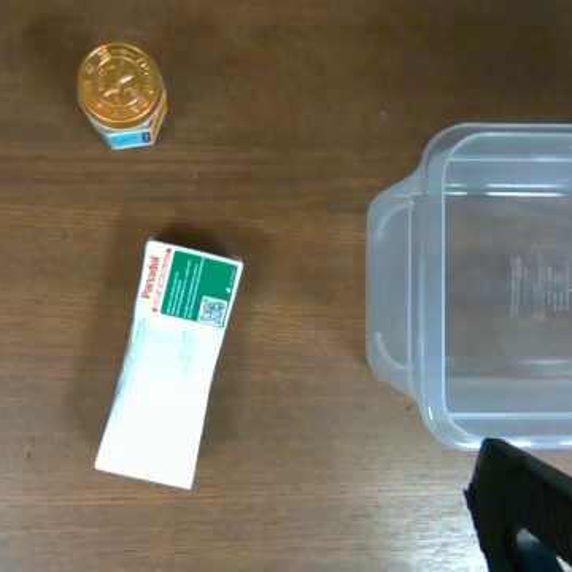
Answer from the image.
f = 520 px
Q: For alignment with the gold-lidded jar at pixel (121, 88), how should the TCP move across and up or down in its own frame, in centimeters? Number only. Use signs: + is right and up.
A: -5.0, 5.0
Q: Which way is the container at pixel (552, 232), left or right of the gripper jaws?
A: right
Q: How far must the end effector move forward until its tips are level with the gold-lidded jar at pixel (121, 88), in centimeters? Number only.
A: 18.7
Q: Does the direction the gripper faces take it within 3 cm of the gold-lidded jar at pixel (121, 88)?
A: no
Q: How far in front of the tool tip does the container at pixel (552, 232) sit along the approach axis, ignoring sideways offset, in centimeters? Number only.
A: 22.6
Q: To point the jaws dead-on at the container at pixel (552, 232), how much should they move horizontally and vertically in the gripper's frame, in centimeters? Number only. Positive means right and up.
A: 19.8, -3.6
